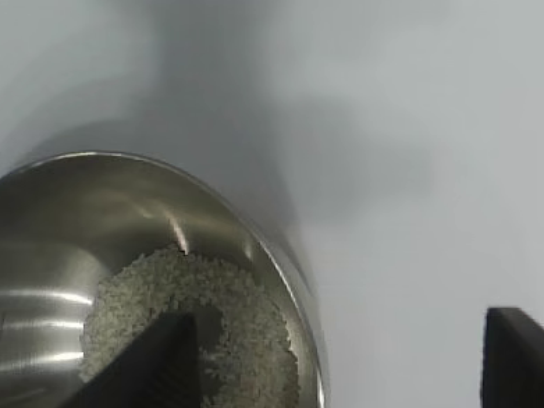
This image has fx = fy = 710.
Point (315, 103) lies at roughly 14 inches from the camera.
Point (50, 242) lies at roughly 14 inches from the camera.
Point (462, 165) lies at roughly 13 inches from the camera.
